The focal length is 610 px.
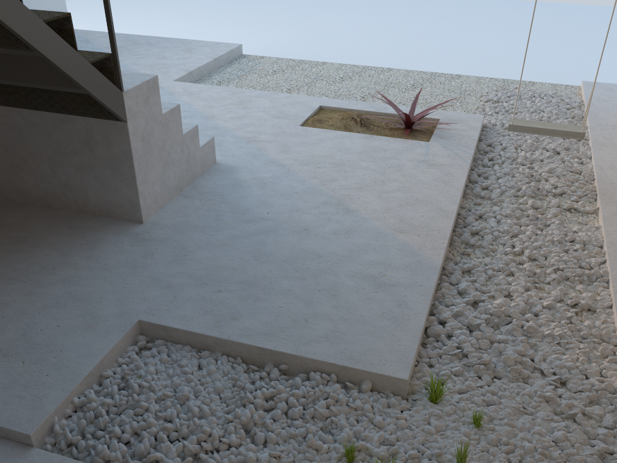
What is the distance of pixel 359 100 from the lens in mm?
5833

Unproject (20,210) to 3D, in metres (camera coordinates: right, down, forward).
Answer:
(-1.67, -0.12, 3.58)

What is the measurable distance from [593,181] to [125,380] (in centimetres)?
334

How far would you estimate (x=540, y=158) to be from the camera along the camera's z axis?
4.57 metres

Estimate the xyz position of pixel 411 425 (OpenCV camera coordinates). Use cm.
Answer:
(39, 72, 225)

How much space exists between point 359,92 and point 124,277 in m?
3.73

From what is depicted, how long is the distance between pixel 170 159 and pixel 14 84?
3.01ft

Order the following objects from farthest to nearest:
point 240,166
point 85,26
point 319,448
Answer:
point 85,26 → point 240,166 → point 319,448

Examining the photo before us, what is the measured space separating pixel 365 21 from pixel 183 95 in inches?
306

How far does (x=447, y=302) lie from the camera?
2896 mm

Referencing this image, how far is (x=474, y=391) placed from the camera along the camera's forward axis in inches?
94.6

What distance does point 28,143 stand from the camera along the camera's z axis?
11.3 feet

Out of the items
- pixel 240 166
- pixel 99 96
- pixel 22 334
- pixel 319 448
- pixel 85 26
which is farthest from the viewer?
pixel 85 26

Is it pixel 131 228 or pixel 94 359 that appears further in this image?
pixel 131 228

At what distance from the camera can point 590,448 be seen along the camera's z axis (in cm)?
216

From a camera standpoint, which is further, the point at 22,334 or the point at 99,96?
the point at 99,96

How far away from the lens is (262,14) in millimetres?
12912

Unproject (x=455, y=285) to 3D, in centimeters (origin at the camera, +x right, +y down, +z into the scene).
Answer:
(75, 28, 313)

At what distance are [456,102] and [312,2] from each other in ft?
30.9

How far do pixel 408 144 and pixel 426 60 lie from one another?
18.9 ft

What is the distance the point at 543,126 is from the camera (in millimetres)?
3922

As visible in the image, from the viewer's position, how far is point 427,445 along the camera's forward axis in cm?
217

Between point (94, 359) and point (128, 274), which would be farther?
point (128, 274)
